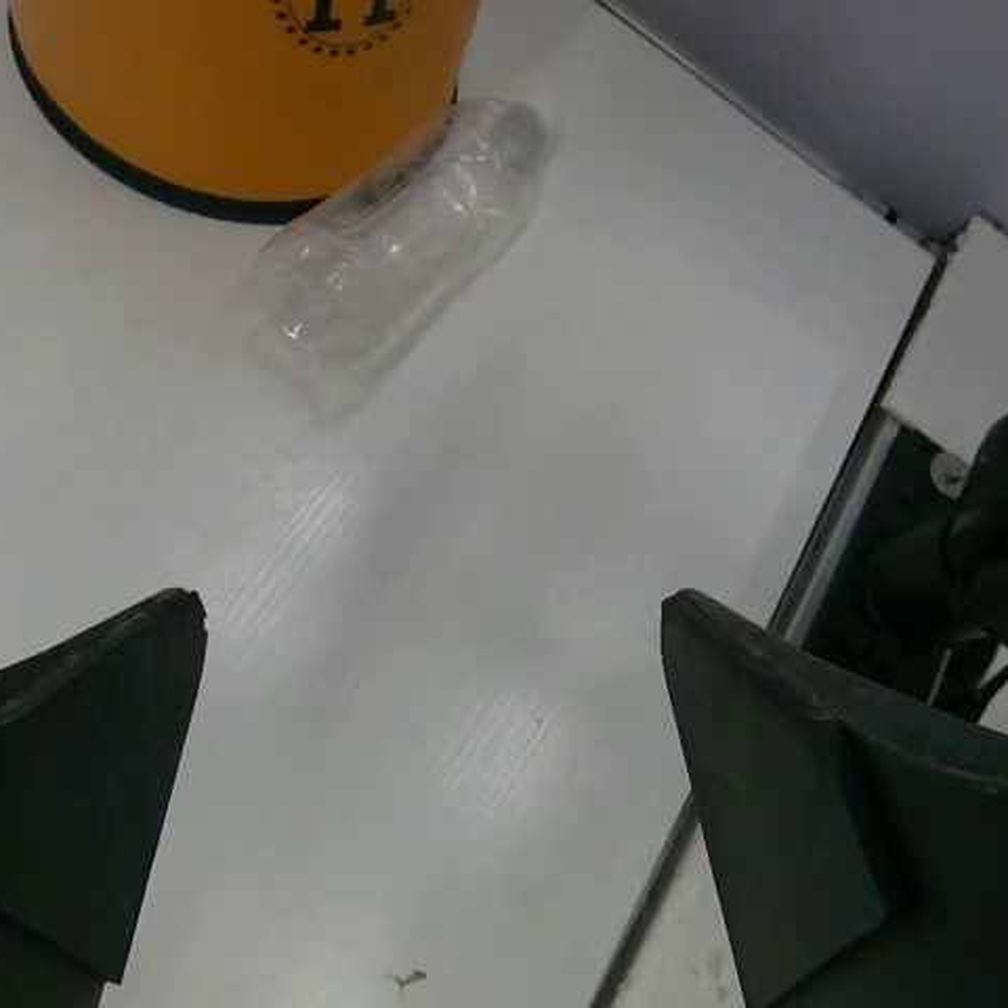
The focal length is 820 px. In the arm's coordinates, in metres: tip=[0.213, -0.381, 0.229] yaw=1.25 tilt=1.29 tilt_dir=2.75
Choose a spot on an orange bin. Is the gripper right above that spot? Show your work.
Orange bin: pixel (238, 110)
Where the gripper would land: (326, 744)
Error right in the image ≈ -0.061 m
Error up in the image ≈ 0.253 m
Image right, in the arm's axes = (cos(yaw), sin(yaw)) = (cos(1.25), sin(1.25)) = (0.315, 0.949)
Image up, in the arm's axes = (-sin(yaw), cos(yaw)) = (-0.949, 0.315)
Move = error right × image right + error up × image up = -0.061 × (0.315, 0.949) + 0.253 × (-0.949, 0.315) = (-0.259, 0.022) m
Goal = tip + move = (0.213, -0.381) + (-0.259, 0.022) = (-0.046, -0.359) m
Length of the move = √((-0.259)² + 0.022²) = 0.260 m
Lined up (within 0.02 m)? 0.260 ≥ 0.02, so no
